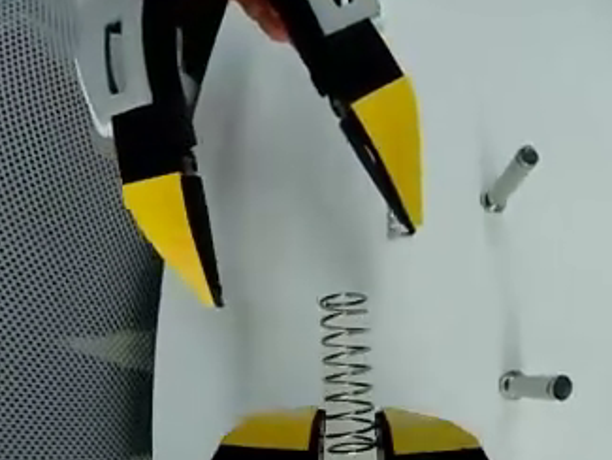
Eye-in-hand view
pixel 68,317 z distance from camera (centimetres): 20.1
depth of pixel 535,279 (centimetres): 21.3
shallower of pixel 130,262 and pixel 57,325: pixel 57,325
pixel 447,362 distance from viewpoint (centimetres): 20.0
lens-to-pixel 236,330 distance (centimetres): 21.6
